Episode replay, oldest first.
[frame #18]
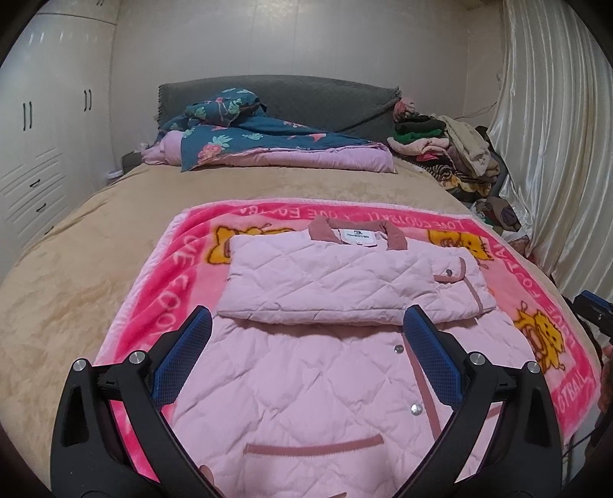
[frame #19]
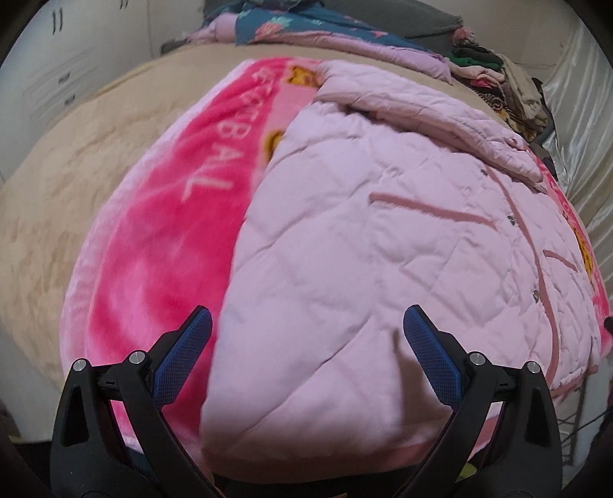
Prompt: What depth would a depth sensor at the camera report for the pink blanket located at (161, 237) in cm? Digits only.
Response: 16.5

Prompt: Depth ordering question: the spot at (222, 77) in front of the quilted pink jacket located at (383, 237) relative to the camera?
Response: No

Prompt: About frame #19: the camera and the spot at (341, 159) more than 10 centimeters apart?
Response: Yes

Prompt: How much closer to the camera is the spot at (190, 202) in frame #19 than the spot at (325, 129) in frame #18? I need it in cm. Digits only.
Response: 164.4

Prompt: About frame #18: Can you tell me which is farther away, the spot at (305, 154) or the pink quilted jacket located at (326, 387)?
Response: spot at (305, 154)

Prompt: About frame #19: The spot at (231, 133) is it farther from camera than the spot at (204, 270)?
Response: Yes

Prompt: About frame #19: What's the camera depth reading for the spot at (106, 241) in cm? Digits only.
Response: 15.9

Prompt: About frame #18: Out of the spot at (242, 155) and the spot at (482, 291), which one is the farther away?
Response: spot at (242, 155)

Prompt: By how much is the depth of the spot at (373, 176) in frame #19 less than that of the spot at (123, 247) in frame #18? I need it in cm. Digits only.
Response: 31.7

